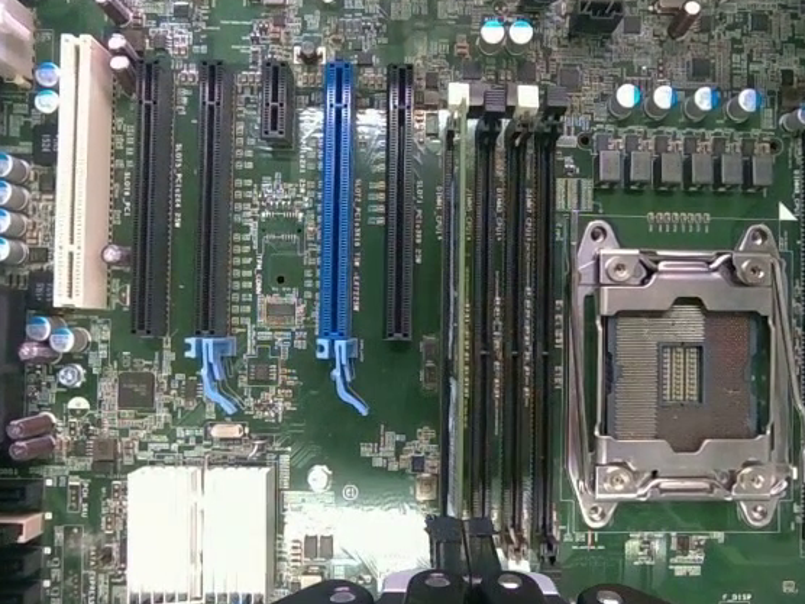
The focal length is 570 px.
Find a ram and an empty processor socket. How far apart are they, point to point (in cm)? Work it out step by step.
Ram: at (464, 288), depth ~ 18.7 cm
Empty processor socket: at (681, 377), depth ~ 19.1 cm
Gap in the image plane ~ 7.9 cm
Depth gap = 19.1 - 18.7 = 0.4 cm
Straight-line distance = sqrt(gap in the image plane**2 + depth gap**2) = sqrt(7.9**2 + 0.4**2) = 7.9 cm
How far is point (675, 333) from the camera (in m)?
0.190
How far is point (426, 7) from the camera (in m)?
0.194
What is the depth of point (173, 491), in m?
0.178
